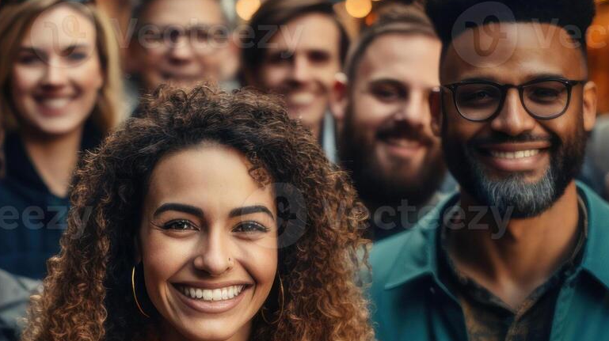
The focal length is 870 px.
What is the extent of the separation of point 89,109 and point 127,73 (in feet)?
3.52

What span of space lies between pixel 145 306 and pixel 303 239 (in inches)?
18.2

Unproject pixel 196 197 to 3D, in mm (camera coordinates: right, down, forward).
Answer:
(-259, 65, 2059)

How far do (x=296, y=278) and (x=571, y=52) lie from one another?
3.19ft

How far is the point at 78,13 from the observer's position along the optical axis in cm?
375

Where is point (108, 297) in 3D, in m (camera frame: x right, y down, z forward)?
(-0.52, 0.34, 2.26)

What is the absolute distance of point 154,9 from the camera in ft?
14.3

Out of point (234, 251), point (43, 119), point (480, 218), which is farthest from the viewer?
point (43, 119)

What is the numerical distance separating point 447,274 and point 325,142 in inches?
67.7

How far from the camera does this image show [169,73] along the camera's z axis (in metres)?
4.26

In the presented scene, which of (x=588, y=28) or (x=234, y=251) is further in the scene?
(x=588, y=28)

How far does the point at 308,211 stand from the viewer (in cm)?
230

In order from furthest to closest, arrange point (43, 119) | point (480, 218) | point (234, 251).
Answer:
point (43, 119)
point (480, 218)
point (234, 251)

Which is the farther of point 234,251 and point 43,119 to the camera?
point 43,119

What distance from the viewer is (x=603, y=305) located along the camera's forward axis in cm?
235

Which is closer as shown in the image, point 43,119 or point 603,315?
point 603,315

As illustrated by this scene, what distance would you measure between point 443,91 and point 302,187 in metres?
0.55

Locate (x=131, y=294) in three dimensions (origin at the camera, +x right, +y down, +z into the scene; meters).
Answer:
(-0.47, 0.33, 2.29)

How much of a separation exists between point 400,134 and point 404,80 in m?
0.22

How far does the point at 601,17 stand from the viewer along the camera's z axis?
10.7m

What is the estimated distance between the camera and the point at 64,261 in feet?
7.39

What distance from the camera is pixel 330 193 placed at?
92.4 inches

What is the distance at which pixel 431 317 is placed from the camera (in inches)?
97.6
